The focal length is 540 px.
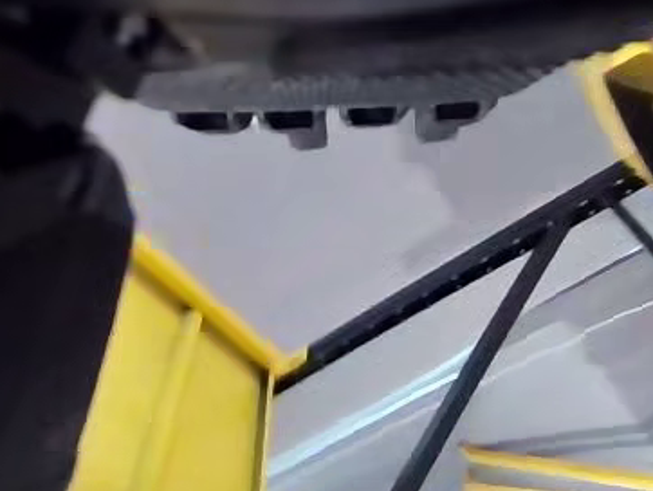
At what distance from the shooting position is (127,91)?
6.5cm

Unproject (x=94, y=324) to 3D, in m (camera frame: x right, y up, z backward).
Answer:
(-0.027, -0.009, -0.063)

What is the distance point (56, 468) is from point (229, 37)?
2.20 inches

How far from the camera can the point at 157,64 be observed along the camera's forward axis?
0.206ft

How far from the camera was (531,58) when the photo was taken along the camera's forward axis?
0.063m

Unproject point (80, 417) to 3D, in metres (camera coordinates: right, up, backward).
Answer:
(-0.031, -0.022, -0.067)

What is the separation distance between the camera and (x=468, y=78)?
0.229 feet

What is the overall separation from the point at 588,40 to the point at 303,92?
0.035 meters

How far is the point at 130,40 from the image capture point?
2.21 inches

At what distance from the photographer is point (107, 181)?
0.193ft

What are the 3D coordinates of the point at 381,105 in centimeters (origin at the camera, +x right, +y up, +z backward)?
(0.9, 2.1, -8.5)

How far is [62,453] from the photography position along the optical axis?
0.066 m

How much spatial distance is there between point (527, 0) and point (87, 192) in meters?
0.047

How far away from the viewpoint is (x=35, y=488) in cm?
6.3

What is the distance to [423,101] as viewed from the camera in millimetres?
81
